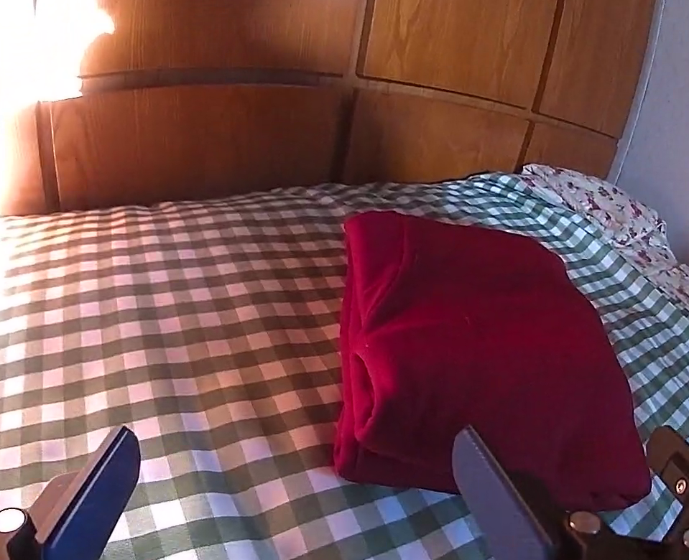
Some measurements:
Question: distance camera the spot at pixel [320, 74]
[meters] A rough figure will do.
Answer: About 0.48 meters.

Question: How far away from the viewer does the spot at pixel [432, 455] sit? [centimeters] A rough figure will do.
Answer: Maybe 19 centimeters.

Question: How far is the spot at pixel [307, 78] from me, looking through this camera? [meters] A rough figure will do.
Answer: Close to 0.48 meters.

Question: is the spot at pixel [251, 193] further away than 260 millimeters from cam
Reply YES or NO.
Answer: YES

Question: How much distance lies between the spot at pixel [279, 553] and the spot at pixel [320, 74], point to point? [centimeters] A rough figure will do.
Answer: Around 48 centimeters, point to point.

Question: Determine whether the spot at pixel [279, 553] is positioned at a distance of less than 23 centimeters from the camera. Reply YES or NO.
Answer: YES

